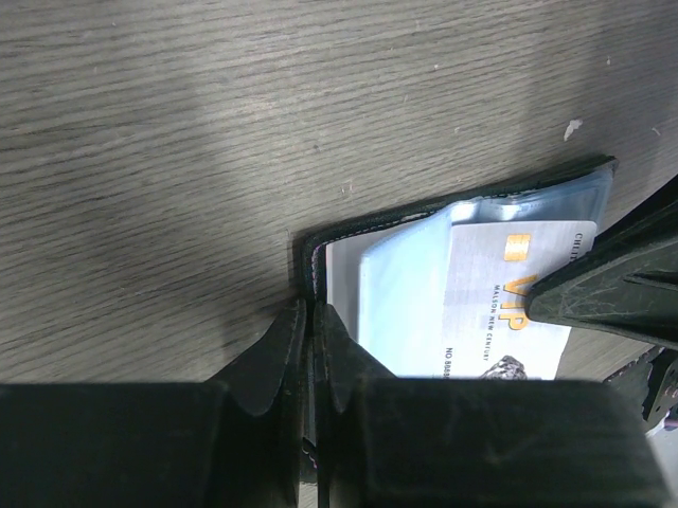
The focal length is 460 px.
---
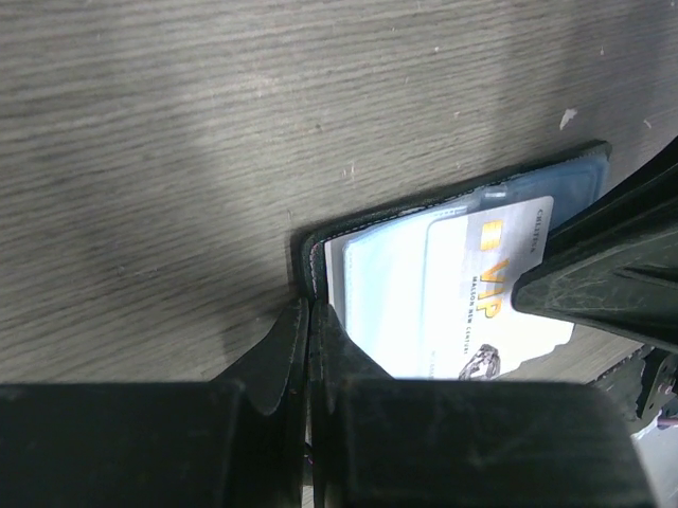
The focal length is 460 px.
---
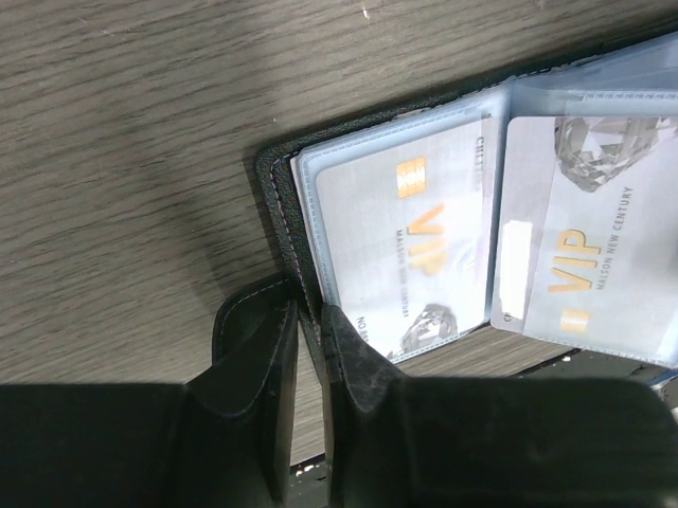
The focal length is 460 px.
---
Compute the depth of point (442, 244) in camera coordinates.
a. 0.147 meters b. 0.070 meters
a. 0.147 meters

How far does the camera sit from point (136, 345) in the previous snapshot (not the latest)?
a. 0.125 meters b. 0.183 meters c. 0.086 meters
a. 0.125 meters

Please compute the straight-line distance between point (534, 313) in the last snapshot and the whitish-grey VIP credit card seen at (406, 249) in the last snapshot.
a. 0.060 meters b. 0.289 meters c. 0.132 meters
a. 0.060 meters

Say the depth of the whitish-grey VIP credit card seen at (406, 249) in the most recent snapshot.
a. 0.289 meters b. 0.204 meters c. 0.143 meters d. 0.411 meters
c. 0.143 meters

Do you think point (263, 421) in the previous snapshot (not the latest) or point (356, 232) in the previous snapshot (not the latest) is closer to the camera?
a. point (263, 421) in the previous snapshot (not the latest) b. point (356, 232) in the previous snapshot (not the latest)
a. point (263, 421) in the previous snapshot (not the latest)

